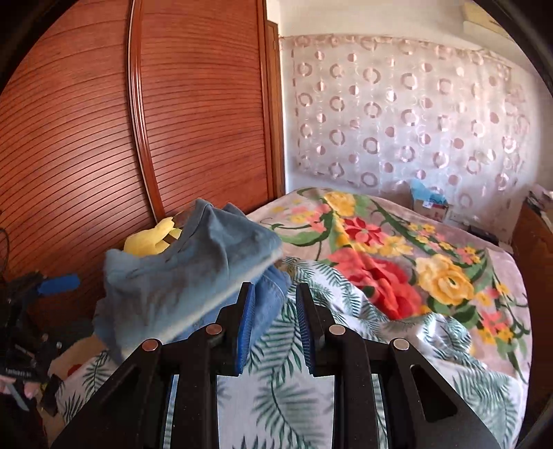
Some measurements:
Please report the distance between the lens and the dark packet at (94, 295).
I can't answer that: there isn't a dark packet in the photo.
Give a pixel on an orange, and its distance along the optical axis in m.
I don't see an orange.
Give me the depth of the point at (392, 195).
That's 1.64 meters.
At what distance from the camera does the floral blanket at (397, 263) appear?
Around 0.77 meters.
